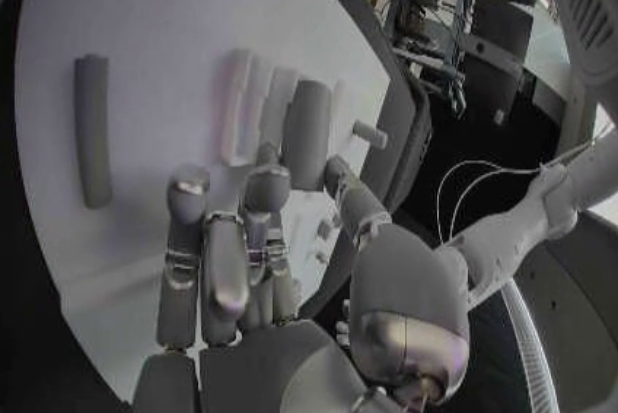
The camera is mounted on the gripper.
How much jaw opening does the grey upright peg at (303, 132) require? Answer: 1.2 inches
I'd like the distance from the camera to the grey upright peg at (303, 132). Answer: 4.9 inches
